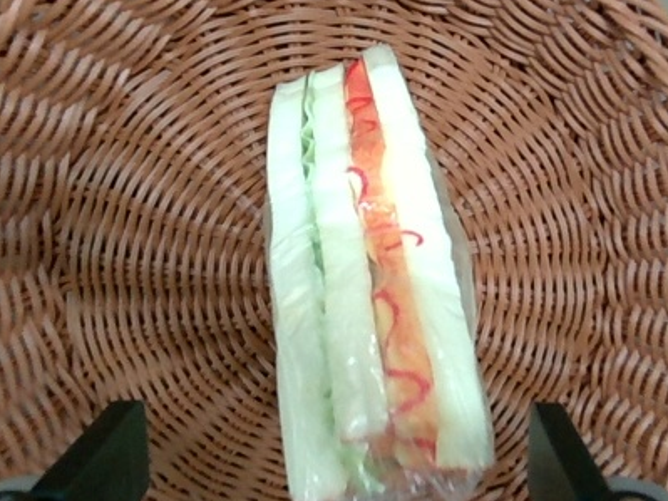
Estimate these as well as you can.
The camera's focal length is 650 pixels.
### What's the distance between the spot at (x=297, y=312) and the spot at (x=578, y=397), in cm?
About 15.1 cm apart.

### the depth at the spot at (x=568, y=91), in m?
The depth is 0.241 m.

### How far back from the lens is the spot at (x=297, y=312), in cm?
Somewhere near 16.5 cm.

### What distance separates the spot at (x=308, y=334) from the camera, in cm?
About 16.2 cm from the camera.

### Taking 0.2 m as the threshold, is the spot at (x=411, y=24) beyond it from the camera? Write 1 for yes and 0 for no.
1

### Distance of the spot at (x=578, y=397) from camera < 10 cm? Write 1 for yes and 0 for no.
0

